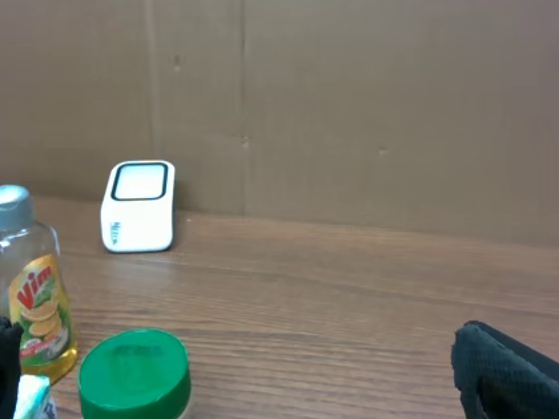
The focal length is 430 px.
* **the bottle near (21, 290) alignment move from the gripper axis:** 16.7cm to the left and 13.2cm down
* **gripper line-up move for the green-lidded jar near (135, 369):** 6.8cm to the left and 13.7cm down
